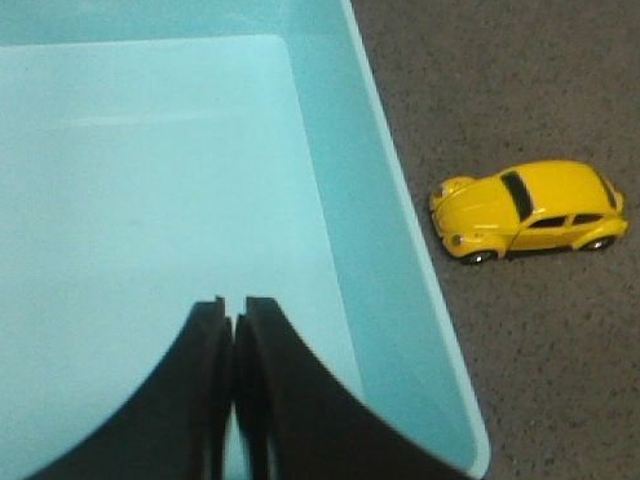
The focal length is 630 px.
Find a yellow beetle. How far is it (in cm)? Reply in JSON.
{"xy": [550, 203], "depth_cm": 32.5}
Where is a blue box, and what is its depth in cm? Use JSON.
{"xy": [101, 122], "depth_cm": 39.0}
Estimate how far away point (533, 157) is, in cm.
38.9
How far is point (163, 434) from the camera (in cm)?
7.4
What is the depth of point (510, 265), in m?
0.349
